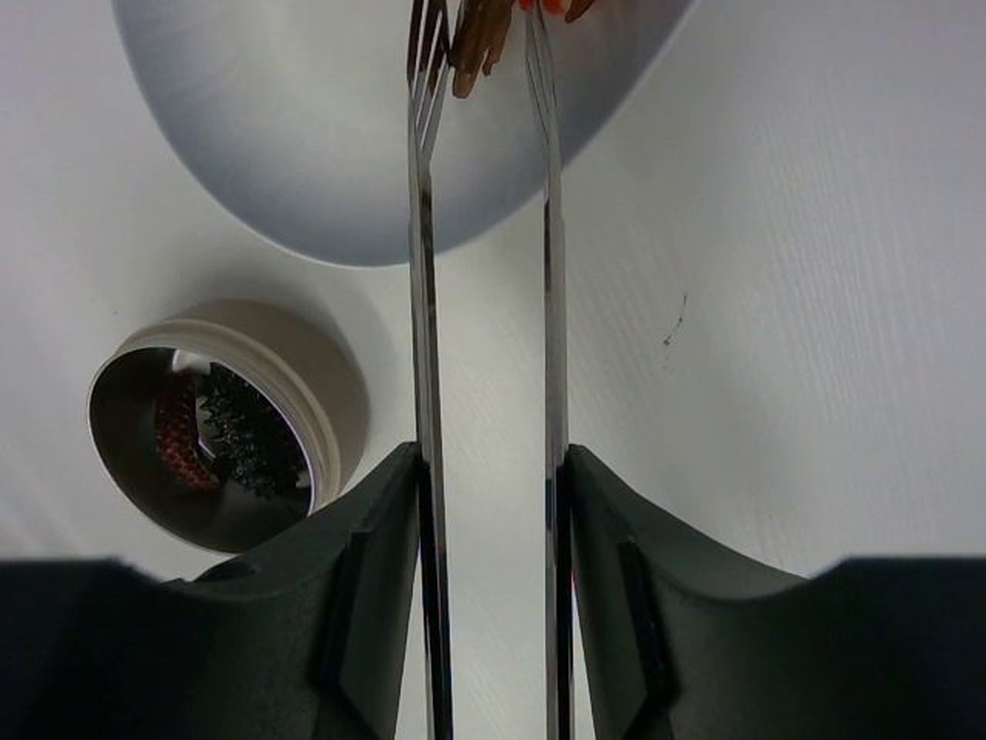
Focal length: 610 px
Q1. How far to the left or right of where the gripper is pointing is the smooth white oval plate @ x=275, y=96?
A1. 8.4cm to the left

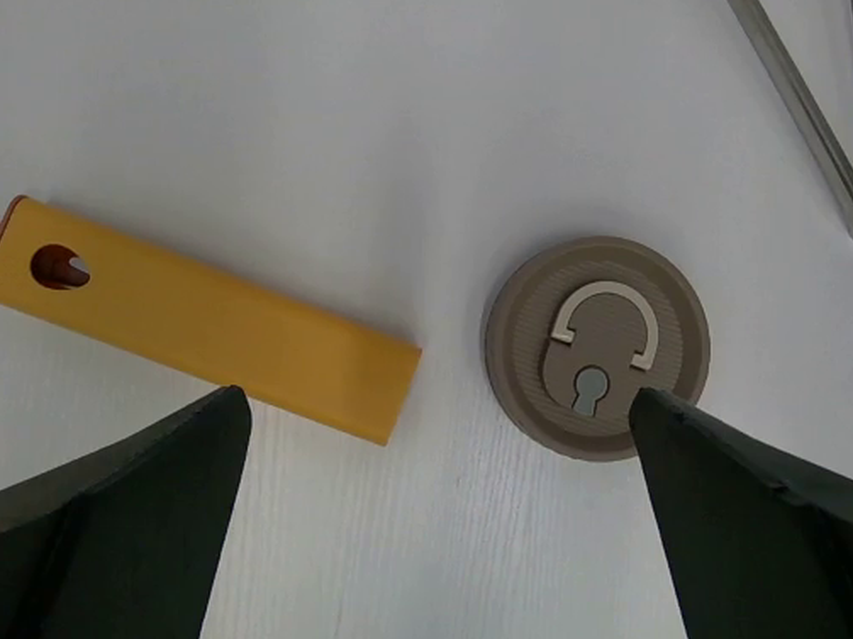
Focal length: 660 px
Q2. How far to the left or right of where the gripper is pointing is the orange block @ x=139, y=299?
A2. 14.2cm to the left

